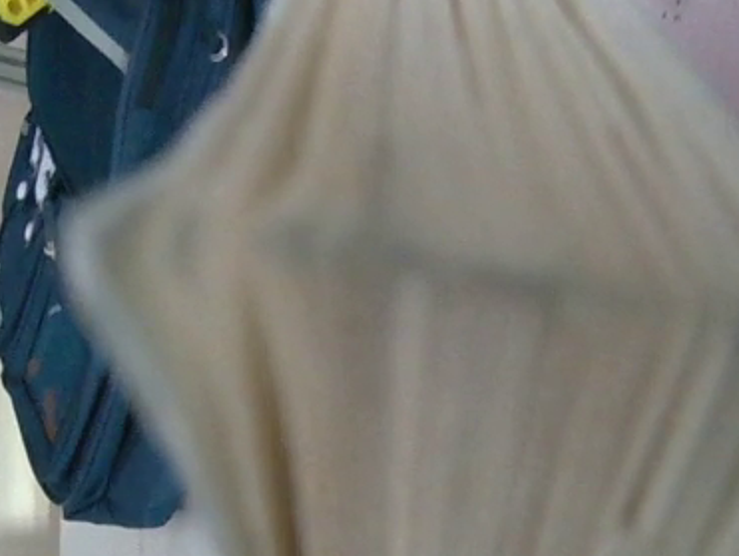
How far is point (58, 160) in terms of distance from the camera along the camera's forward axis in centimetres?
52.2

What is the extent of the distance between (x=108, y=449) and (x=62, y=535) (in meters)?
0.296

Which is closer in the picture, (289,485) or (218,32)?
(289,485)

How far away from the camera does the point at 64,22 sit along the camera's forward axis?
19.33 inches

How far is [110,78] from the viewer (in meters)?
0.475

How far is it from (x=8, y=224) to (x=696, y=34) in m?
0.590

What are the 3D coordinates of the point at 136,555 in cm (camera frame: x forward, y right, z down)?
(57.4, -17.0, 20.3)

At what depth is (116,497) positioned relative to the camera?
1.662 ft

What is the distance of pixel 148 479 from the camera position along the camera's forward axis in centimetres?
48.1

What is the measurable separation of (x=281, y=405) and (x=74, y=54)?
49.4cm

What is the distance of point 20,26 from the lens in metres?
0.455

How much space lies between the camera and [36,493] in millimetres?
776

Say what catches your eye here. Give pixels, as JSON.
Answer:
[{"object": "bag", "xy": [90, 274]}]

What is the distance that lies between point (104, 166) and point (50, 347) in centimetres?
12.8

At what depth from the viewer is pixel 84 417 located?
0.476 metres

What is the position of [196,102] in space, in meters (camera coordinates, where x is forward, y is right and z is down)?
(0.406, -0.087, -0.088)
